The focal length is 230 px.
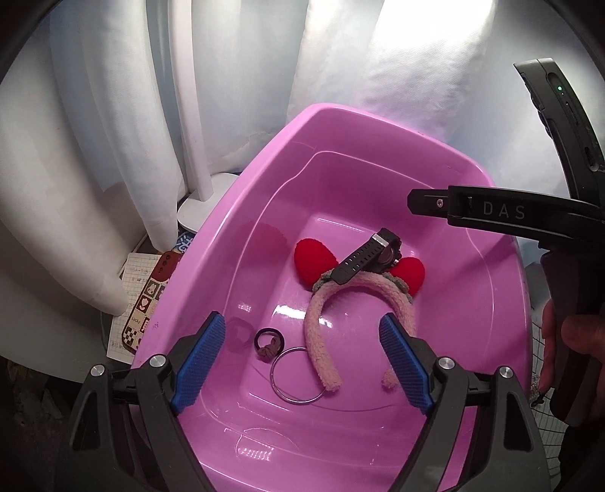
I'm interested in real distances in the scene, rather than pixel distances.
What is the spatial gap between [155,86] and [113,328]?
32.8cm

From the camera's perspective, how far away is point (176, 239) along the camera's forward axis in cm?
32.0

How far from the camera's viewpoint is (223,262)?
0.457ft

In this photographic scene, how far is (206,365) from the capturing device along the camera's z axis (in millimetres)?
87

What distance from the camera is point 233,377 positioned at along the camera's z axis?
0.21 metres

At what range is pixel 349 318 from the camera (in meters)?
0.29

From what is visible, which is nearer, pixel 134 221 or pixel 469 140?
pixel 469 140

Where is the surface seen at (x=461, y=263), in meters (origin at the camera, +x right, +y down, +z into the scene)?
(0.192, 0.013, 0.233)

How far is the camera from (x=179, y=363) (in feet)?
0.24

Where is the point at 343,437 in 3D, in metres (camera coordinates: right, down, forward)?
(0.048, 0.214, 0.203)

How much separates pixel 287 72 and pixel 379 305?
1.247ft

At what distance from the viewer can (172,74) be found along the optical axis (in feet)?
0.56

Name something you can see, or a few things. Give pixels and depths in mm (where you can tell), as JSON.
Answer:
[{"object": "thin metal ring", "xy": [297, 375]}, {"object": "white lamp stand", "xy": [197, 204], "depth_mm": 351}, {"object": "dark hair tie", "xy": [269, 341]}, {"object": "black wristwatch", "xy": [369, 257], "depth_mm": 262}, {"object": "pink plastic tub", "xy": [265, 158], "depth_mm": 165}, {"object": "fluffy pink headband", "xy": [366, 279], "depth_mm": 290}]

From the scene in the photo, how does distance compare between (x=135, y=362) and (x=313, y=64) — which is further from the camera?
(x=313, y=64)

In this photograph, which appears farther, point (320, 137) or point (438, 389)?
point (320, 137)

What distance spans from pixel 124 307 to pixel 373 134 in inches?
16.18

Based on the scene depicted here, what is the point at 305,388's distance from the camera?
239mm

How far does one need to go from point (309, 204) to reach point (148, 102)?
0.25m
